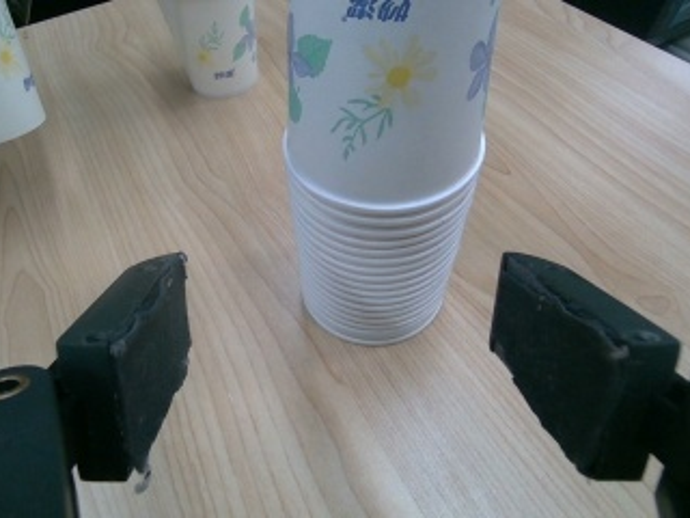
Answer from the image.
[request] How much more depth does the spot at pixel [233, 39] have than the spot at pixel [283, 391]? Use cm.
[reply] 10.2 centimetres
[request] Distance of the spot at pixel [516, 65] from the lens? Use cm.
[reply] 36.7 centimetres
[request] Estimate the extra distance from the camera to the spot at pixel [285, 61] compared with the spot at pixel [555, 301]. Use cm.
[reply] 29.7 centimetres
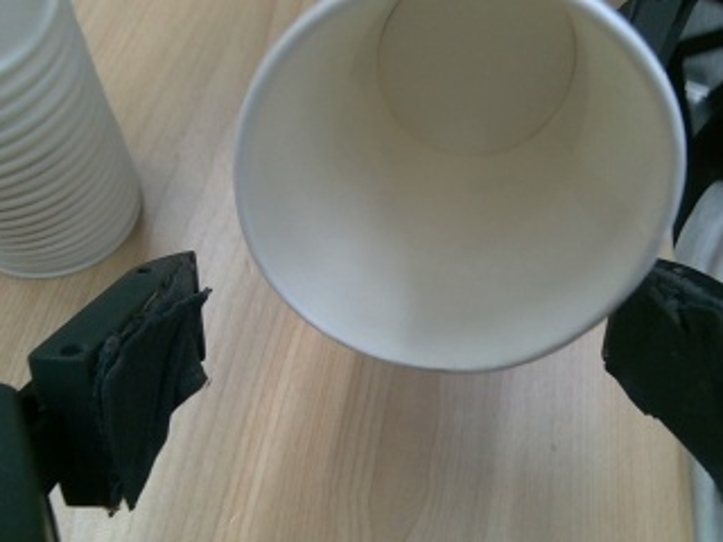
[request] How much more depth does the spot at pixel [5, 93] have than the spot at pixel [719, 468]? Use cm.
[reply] 5.4 centimetres
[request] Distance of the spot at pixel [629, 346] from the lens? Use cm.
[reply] 8.2 centimetres
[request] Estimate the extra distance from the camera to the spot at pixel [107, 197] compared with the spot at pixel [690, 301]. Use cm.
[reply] 11.0 centimetres
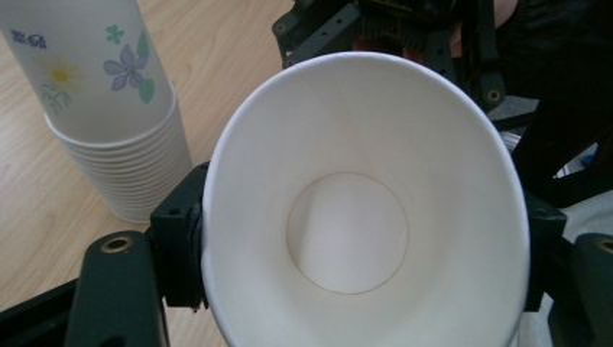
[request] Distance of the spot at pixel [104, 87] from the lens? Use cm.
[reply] 15.2 centimetres
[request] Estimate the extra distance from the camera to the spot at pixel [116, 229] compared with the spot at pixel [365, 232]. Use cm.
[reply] 12.7 centimetres
